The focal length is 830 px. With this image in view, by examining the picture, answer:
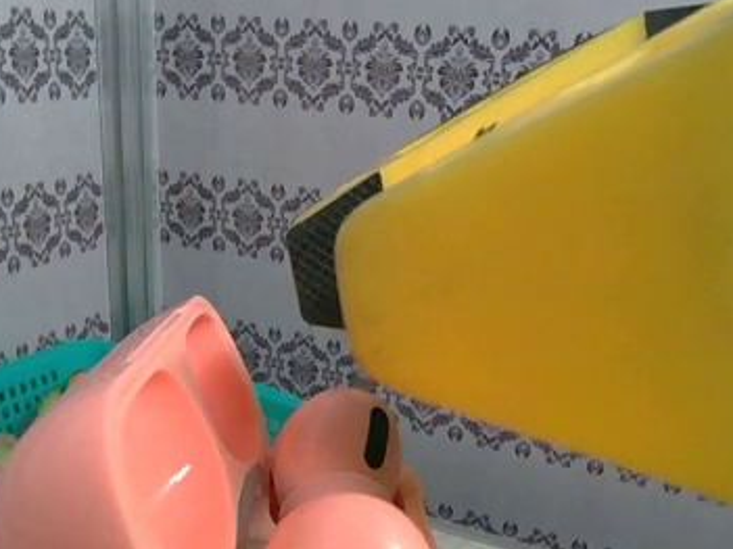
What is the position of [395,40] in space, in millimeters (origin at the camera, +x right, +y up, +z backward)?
(21, 177, -651)

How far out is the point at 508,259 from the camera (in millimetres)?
63

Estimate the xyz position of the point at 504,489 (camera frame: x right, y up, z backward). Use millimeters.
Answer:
(119, -186, -702)

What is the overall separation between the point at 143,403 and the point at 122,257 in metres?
0.738

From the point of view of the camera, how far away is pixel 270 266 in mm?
740

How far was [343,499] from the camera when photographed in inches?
2.47

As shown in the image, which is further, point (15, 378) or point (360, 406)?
point (15, 378)

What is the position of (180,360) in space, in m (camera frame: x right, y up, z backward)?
(-0.018, -0.008, -0.077)

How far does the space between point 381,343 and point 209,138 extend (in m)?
0.688

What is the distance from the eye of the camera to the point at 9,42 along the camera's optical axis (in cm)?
63.1

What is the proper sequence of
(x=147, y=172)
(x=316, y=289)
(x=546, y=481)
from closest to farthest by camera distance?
(x=316, y=289)
(x=546, y=481)
(x=147, y=172)

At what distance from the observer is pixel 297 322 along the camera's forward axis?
743 millimetres

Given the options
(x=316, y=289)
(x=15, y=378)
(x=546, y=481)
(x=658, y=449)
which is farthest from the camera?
(x=546, y=481)

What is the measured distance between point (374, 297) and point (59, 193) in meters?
0.688

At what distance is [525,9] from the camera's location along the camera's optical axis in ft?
2.002

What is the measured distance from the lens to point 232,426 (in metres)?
0.087

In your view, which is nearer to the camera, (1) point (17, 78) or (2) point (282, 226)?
(1) point (17, 78)

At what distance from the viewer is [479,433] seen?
2.292ft

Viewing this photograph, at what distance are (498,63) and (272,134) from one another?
19.8cm

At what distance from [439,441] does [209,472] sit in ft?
2.169

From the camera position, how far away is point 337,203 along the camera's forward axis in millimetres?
112
